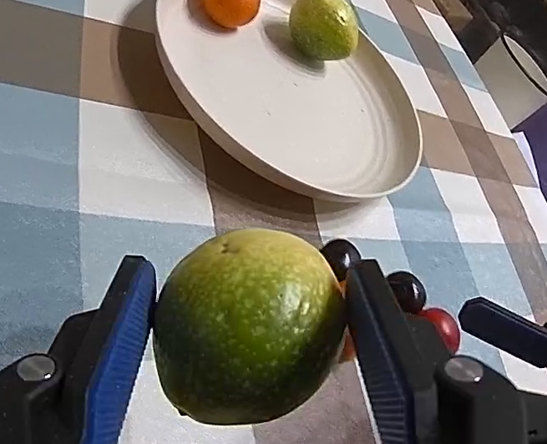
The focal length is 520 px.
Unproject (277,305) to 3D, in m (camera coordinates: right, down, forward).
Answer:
(0.001, 0.017, 0.107)

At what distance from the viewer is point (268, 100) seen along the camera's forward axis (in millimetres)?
309

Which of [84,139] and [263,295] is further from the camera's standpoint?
[84,139]

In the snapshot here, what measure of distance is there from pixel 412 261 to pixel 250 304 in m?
0.23

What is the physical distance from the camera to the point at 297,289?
0.11m

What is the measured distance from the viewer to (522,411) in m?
0.07

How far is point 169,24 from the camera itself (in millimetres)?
280

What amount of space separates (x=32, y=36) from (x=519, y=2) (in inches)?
70.20

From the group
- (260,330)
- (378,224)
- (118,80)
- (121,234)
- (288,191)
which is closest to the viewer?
(260,330)

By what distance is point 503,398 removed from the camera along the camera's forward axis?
0.233 feet

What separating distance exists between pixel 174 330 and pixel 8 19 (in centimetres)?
21.4

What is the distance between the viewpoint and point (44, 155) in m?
0.21

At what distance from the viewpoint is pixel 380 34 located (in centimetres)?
46.0

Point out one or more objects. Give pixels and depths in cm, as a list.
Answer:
- large green fruit (250, 329): 10.4 cm

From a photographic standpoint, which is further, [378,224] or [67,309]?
[378,224]

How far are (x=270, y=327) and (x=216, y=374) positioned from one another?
15 millimetres

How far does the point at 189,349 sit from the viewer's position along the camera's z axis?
0.10m

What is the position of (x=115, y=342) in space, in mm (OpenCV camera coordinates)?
(-29, 23, 91)
